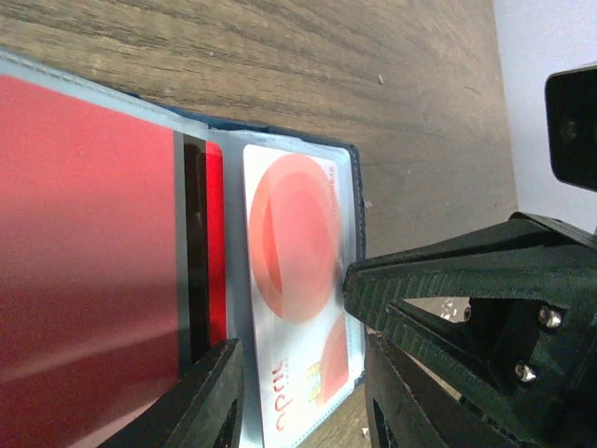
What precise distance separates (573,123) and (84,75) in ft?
0.507

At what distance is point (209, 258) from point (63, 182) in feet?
0.121

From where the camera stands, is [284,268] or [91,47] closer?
[91,47]

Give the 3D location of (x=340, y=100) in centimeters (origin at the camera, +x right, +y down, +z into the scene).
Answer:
(1.8, -5.9, 17.1)

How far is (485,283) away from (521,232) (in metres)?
0.037

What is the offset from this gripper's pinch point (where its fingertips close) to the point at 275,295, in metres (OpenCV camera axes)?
(-0.008, -0.015, 0.010)

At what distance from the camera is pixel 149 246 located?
8.1cm

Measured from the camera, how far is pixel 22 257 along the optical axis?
0.062m

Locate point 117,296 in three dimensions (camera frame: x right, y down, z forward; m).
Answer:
(-0.038, 0.014, 0.075)

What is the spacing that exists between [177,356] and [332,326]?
0.062m

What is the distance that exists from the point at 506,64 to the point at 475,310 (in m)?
0.579

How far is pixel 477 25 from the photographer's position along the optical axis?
0.435m

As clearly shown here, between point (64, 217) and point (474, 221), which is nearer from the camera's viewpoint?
point (64, 217)

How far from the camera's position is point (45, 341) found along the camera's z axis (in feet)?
0.212

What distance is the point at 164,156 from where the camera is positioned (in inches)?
3.36

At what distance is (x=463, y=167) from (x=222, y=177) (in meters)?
0.289

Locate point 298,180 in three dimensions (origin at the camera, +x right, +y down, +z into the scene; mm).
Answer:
(-1, -15, 116)

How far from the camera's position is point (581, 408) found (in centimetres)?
11.3

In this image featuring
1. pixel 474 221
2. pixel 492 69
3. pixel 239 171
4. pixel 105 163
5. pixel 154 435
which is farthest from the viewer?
pixel 492 69

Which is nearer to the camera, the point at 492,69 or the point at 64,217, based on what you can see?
the point at 64,217

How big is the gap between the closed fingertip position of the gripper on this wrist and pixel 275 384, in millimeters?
16

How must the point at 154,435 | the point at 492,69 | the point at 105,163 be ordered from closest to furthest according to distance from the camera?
the point at 154,435 < the point at 105,163 < the point at 492,69

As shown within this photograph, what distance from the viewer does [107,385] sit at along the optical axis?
2.86 inches

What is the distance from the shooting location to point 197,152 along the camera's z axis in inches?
3.65

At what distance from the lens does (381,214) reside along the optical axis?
0.195m

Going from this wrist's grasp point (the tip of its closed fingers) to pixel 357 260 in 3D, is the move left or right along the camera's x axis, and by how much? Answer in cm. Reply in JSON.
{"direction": "right", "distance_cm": 2.3}

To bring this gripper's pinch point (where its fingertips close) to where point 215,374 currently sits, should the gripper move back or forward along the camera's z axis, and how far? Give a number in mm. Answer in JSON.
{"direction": "back", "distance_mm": 23}
